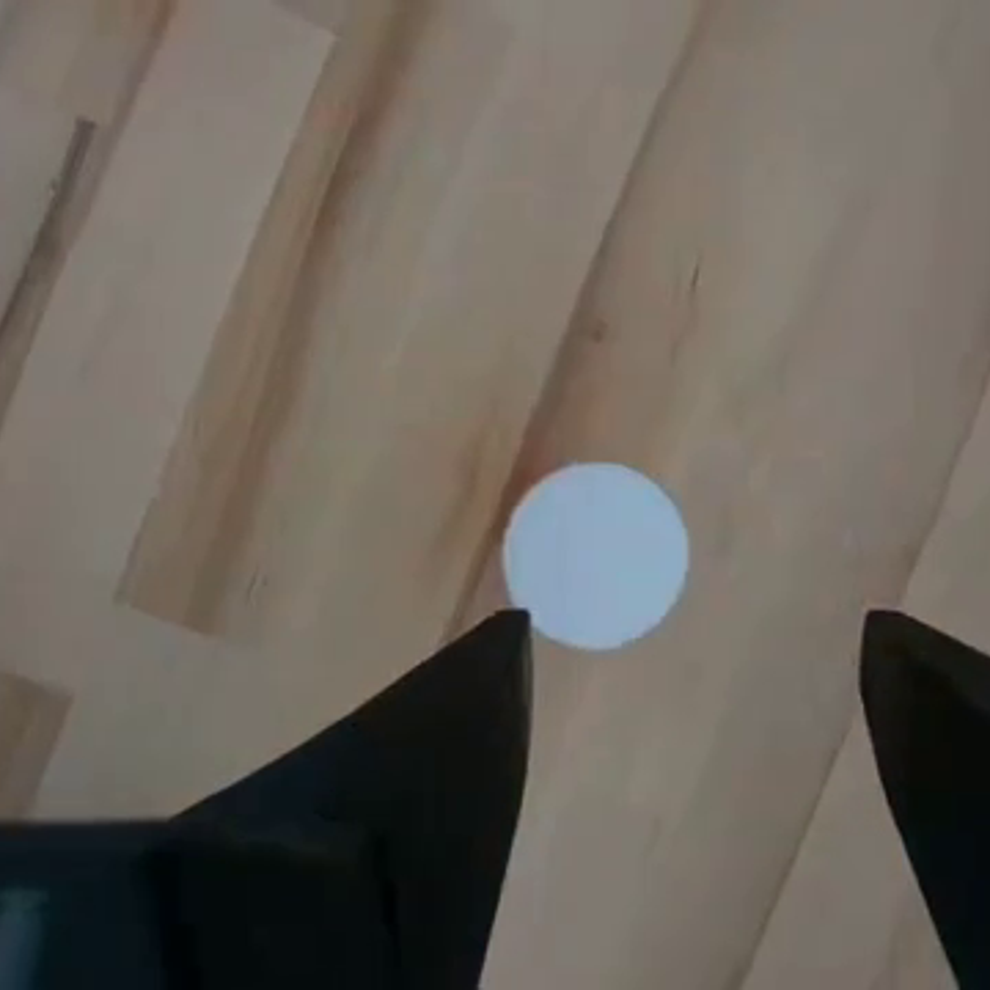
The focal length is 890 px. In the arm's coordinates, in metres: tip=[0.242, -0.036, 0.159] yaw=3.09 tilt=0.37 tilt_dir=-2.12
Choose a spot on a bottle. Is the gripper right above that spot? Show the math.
Bottle: pixel (598, 554)
Going straight down, the gripper lands at: (591, 573)
Gap right in the picture ≈ 0.002 m
Gap up in the picture ≈ 0.005 m
Picture right, in the arm's axes = (cos(yaw), sin(yaw)) = (cos(3.09), sin(3.09)) = (-0.999, 0.052)
Picture up, in the arm's axes = (-sin(yaw), cos(yaw)) = (-0.052, -0.999)
Move = gap right × picture right + gap up × picture up = 0.002 × (-0.999, 0.052) + 0.005 × (-0.052, -0.999) = (-0.002, -0.005) m
Target = tip + move = (0.242, -0.036) + (-0.002, -0.005) = (0.240, -0.041) m
Distance to move = √((-0.002)² + (-0.005)²) = 0.005 m
Lined up (within 0.02 m)? 0.005 < 0.02, so yes
